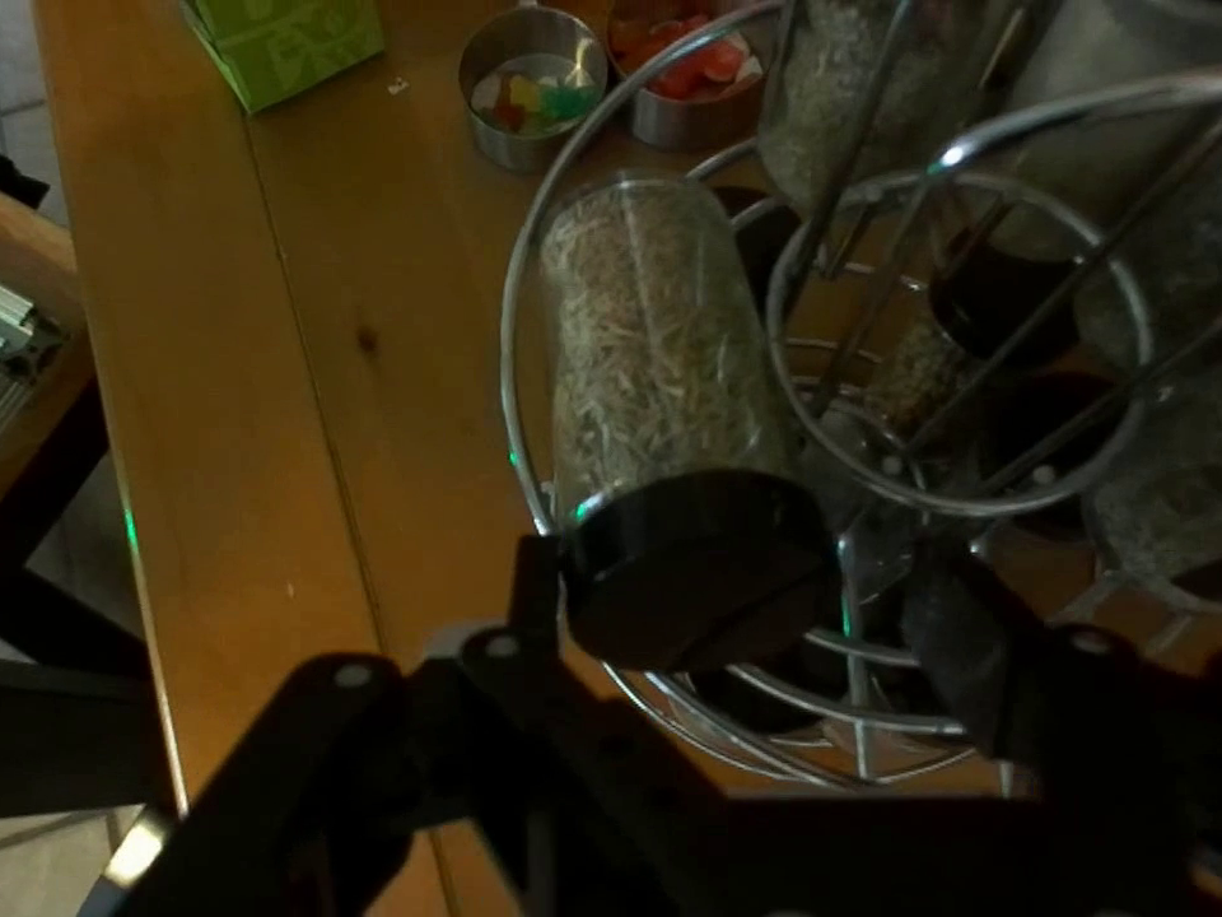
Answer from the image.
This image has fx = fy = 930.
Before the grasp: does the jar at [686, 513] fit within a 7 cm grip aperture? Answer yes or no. yes
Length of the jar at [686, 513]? It measures roughly 9.4 cm.
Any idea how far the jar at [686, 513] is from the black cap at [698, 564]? I'd say 0.8 cm.
